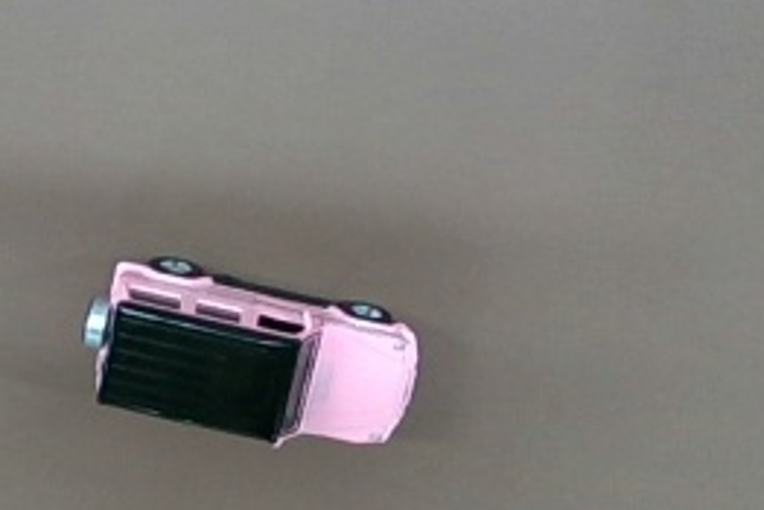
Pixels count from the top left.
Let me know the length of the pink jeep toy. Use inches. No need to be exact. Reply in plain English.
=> The longest side of the pink jeep toy is approximately 5 inches.
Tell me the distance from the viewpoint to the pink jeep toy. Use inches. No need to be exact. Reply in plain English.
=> Looking through the camera, the pink jeep toy is about 16 inches away.
